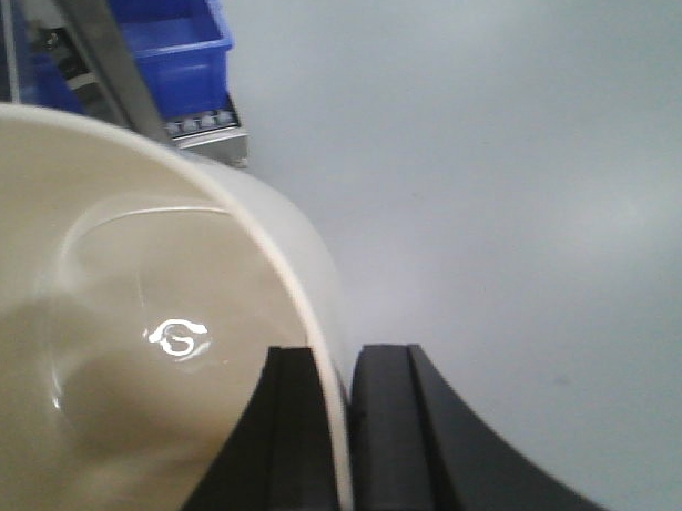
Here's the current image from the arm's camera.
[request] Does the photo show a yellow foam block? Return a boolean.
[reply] False
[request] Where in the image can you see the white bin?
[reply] <122, 319>
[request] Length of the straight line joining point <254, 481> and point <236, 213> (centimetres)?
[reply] 5.1
